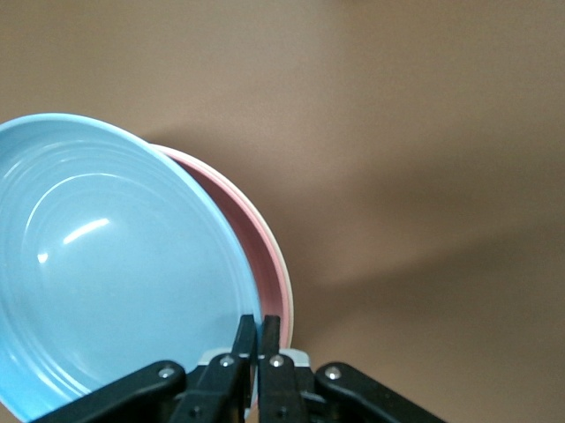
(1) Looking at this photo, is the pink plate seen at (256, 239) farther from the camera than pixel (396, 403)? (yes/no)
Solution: Yes.
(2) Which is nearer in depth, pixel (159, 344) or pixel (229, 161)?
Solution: Between pixel (229, 161) and pixel (159, 344), the nearer to the camera turns out to be pixel (159, 344).
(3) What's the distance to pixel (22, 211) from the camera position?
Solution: Pixel (22, 211) lies at roughly 172 millimeters from the camera.
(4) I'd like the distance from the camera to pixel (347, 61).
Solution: The distance between the lens and pixel (347, 61) is 196 millimeters.
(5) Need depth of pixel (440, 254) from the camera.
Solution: In camera coordinates, pixel (440, 254) has a depth of 200 millimeters.
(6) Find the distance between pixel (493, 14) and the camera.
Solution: In this image, the depth of pixel (493, 14) is roughly 179 millimeters.
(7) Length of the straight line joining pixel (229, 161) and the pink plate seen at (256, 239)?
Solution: The straight-line distance between pixel (229, 161) and the pink plate seen at (256, 239) is 58 millimeters.
